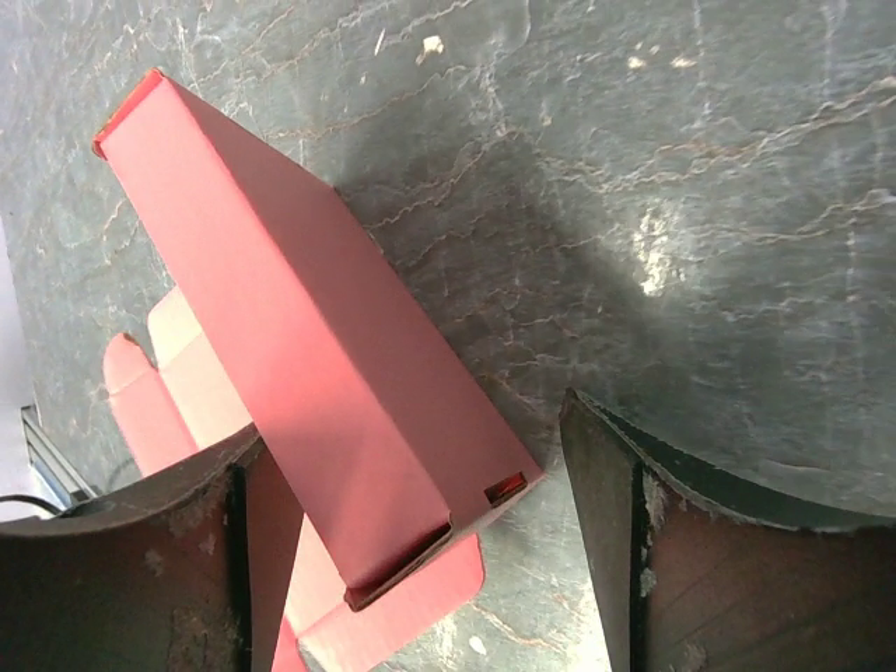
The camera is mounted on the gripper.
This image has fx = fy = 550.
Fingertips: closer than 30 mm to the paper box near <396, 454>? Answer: no
